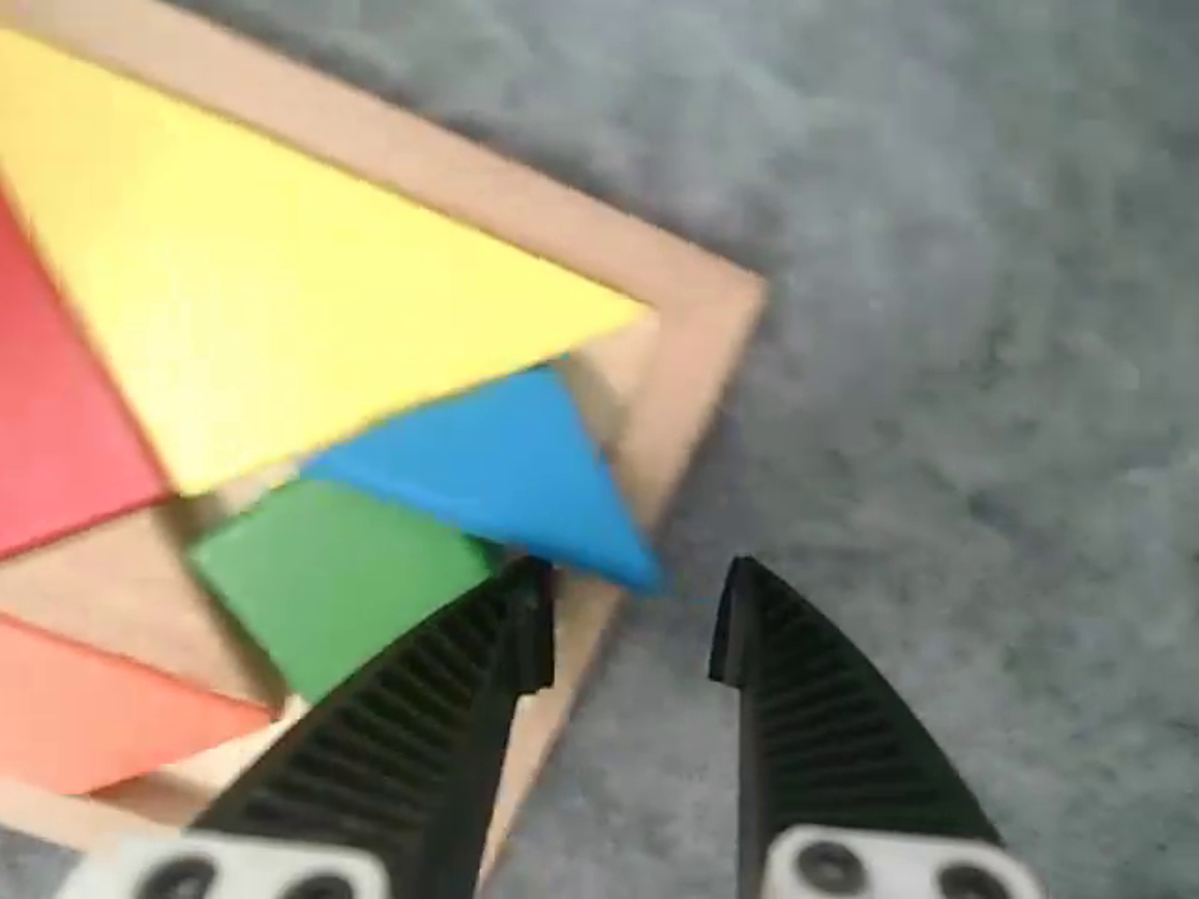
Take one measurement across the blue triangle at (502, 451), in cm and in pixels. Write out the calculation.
Physical size ≈ 2.4 cm
Edges: (474, 536), (529, 371)
Size in pixels = √((529 − 474)² + (536 − 371)²) = 174 px
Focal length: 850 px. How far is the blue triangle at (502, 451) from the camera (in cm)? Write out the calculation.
Depth = focal length × physical size / size in pixels = 850 × 2.4 / 174 = 11.7 cm
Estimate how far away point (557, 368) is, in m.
0.120
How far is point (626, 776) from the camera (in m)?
0.140
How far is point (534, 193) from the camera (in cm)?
10.9
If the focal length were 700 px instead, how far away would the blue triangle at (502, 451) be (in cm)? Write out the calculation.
Depth = focal length × physical size / size in pixels = 700 × 2.4 / 174 = 9.7 cm
